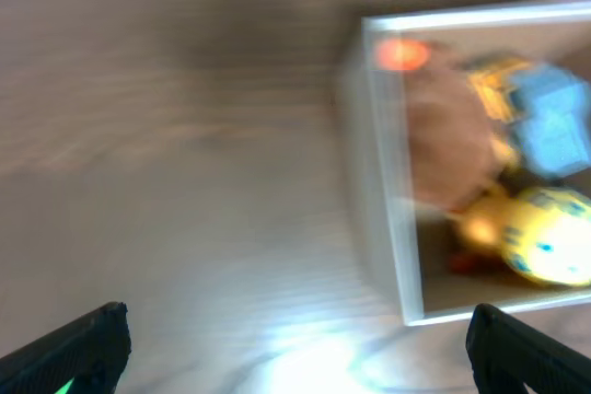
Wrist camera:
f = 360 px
> how far do I still have to push forward to be even with the ball at (x=561, y=236)
[A] 1.3 in
[B] 2.5 in
[C] 4.7 in
[D] 9.0 in
[C] 4.7 in
> Tell me the sideways offset of the ball at (x=561, y=236) relative to the end effector.
[A] left 6.7 in
[B] right 6.7 in
[B] right 6.7 in
